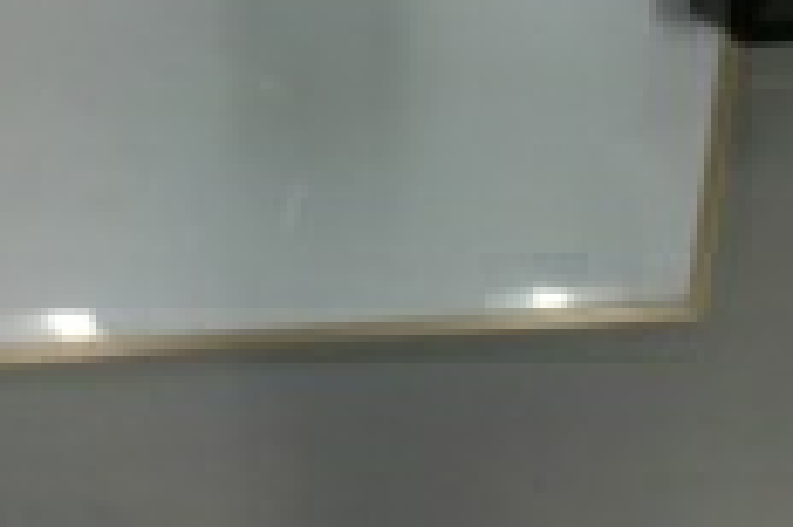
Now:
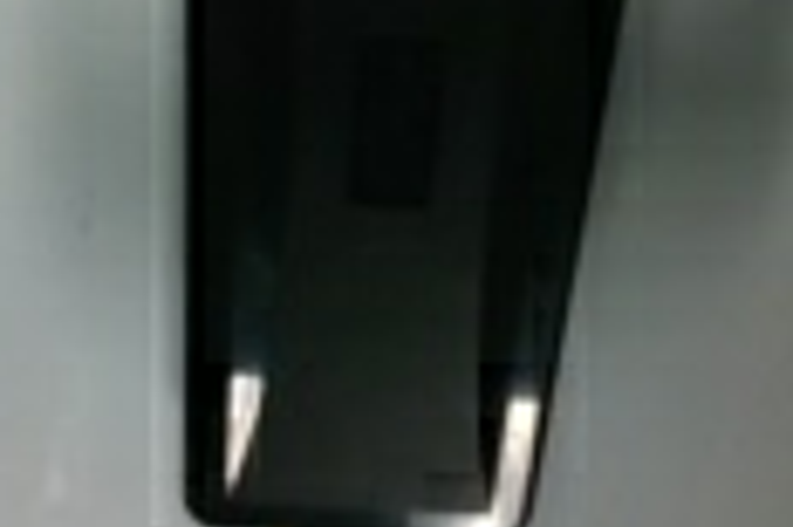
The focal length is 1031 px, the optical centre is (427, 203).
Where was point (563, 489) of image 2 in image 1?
out of view
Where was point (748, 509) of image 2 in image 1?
out of view
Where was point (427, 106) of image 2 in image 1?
out of view
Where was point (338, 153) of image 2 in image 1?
out of view
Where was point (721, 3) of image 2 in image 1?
out of view
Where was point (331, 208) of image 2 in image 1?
out of view
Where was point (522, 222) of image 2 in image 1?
out of view
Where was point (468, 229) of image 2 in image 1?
out of view
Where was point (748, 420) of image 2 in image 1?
out of view
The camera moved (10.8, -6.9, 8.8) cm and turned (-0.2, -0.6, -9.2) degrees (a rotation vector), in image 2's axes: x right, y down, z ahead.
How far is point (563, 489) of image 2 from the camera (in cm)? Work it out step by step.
Match in image 1: out of view, so can't triangulate
Depth by eye ≈ 19.5 cm
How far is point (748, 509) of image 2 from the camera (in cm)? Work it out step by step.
Match in image 1: out of view, so can't triangulate
Depth by eye ≈ 19.8 cm
